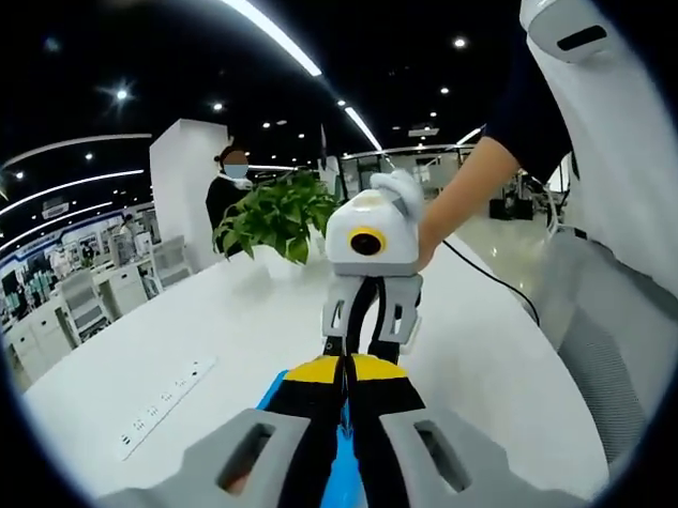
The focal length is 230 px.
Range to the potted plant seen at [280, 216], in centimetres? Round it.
Approximately 59 cm
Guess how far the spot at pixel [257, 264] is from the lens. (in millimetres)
Approximately 925 mm
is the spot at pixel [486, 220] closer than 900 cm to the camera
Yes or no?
Yes
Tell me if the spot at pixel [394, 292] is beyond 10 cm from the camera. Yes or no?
Yes
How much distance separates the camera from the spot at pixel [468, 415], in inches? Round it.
Approximately 7 in
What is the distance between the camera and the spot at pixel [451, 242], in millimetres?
Approximately 810 mm
